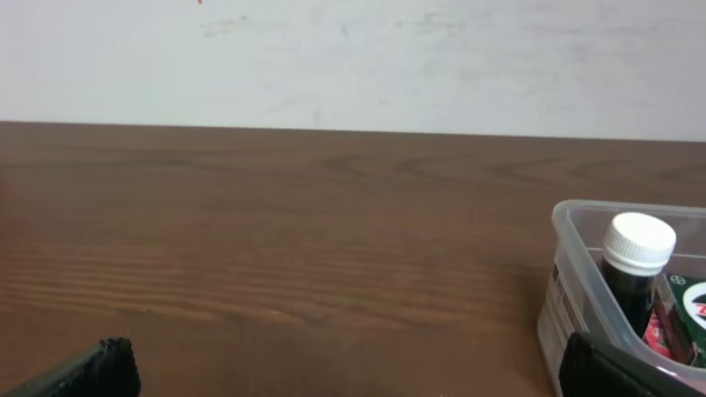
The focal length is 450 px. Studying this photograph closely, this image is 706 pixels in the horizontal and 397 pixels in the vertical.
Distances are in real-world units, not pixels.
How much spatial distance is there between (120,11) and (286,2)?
0.680 feet

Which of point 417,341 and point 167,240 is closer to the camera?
point 417,341

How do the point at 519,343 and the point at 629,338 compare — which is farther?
the point at 519,343

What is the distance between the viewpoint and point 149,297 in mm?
338

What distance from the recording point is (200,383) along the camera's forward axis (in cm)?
27.7

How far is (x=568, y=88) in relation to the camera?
57.7 centimetres

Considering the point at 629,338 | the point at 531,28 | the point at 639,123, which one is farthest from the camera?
the point at 639,123

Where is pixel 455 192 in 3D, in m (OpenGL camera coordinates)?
(0.110, 0.007, -0.486)

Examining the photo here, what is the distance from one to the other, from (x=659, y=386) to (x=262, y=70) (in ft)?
1.857

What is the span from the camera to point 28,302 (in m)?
0.330

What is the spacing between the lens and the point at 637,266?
227 millimetres

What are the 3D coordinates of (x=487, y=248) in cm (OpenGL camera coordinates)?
(12.0, -4.5, -40.4)

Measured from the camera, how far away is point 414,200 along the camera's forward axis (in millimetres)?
470

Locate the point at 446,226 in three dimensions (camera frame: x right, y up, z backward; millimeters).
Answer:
(89, -27, -432)

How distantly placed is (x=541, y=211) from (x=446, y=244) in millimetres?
122

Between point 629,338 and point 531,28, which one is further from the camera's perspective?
point 531,28

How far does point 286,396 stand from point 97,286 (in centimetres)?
18.6

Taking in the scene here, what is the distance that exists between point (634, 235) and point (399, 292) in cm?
17.3

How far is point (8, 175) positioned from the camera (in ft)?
1.614

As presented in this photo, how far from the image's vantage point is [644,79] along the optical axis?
0.568m

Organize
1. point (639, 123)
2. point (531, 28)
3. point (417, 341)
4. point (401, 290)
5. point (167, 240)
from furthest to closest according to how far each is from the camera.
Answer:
point (639, 123), point (531, 28), point (167, 240), point (401, 290), point (417, 341)

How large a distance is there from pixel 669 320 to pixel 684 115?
448 millimetres

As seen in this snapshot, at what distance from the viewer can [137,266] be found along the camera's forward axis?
0.368 meters
